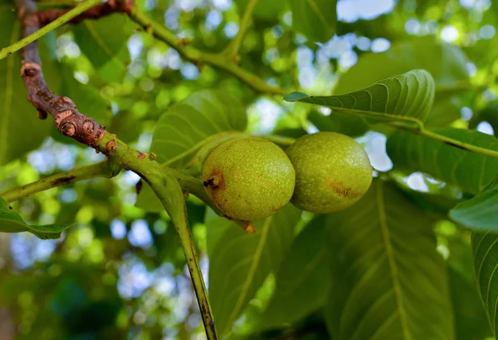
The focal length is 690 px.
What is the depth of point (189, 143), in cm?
35.3
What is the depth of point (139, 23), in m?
0.412
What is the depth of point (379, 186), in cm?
40.7
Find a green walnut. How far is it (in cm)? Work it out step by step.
Location: (249, 178)
Opposite edges: (202, 171), (293, 184)
Span in the image = √((293 - 202)² + (184 - 171)²) = 92 px
Actual span ≈ 3.8 cm
Depth = focal length · actual span / span in the image = 690 · 3.8 / 92 = 28.5 cm
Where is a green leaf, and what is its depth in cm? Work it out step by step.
Location: (382, 98)
Opposite edges: (285, 100), (433, 93)
Span in the image = √((433 - 285)² + (100 - 93)²) = 148 px
Actual span ≈ 6.5 cm
Depth = focal length · actual span / span in the image = 690 · 6.5 / 148 = 30.3 cm
